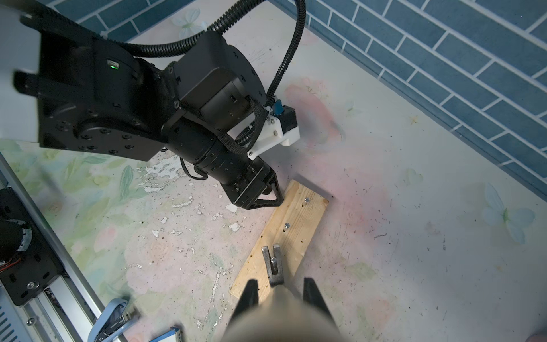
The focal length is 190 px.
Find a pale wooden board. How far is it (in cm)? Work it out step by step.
Position in the image: (304, 216)
Edge pixels: (260, 236), (302, 259)
Span in the image = sqrt((302 - 260)^2 + (259 - 236)^2) = 48 px
True span ≈ 7.7 cm
Depth = focal length * true span / span in the image = 190 * 7.7 / 48 = 30.5 cm
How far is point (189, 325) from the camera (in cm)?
31.4
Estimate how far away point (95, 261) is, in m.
0.338
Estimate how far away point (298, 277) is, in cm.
34.3
